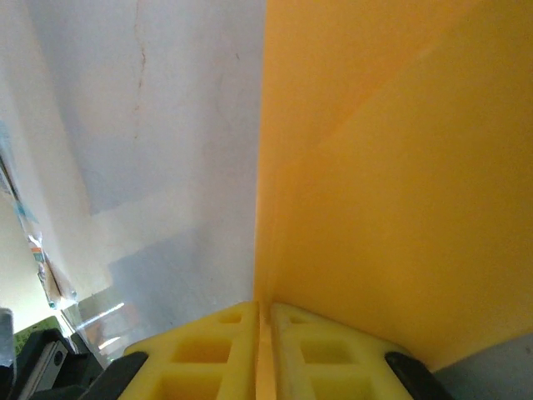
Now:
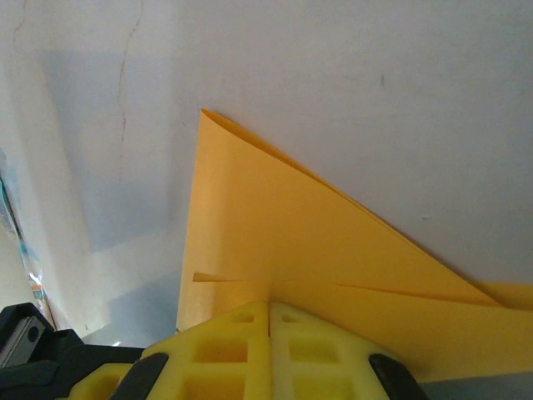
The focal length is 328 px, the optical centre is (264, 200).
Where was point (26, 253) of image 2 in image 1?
[23, 215]
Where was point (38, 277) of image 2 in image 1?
[38, 240]
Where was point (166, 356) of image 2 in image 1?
on the gripper
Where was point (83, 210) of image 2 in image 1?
[87, 172]
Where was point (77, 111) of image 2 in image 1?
[77, 50]
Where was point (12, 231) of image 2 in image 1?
[8, 191]
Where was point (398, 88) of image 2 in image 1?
out of view
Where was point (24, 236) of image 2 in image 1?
[20, 197]
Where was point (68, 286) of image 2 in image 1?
[71, 252]
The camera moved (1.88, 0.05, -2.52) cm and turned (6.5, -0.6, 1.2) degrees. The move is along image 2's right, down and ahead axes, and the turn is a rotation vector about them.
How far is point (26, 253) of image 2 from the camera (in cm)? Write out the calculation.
Same point in image 1: (23, 215)
Lens distortion: small
With the camera's turn undone = (23, 215) rotated by (-6.5, 0.6, -1.2) degrees = (26, 257)
Disparity in y = 257 - 253 = 4 px, too small to triangulate
Depth by eye: about 49.2 cm
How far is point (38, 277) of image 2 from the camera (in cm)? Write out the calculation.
Same point in image 1: (38, 240)
Lens distortion: small
With the camera's turn undone = (38, 240) rotated by (-6.5, 0.6, -1.2) degrees = (40, 283)
Disparity in y = 283 - 277 = 6 px, too small to triangulate
Depth by eye: about 47.1 cm
